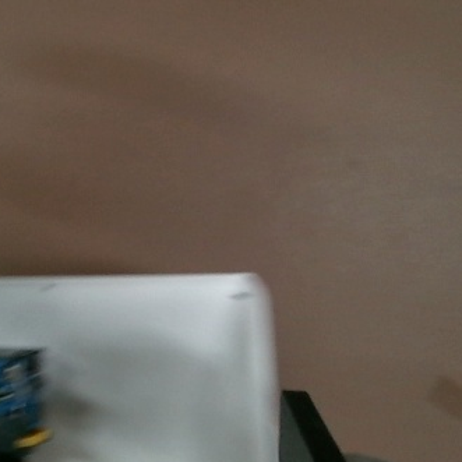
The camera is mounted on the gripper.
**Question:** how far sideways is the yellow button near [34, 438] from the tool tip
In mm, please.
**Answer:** Left by 44 millimetres

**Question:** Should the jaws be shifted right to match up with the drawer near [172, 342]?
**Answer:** Yes

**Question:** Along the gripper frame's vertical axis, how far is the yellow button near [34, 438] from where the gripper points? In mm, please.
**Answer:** Down by 52 millimetres

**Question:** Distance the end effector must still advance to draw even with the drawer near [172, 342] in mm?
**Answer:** 91 millimetres

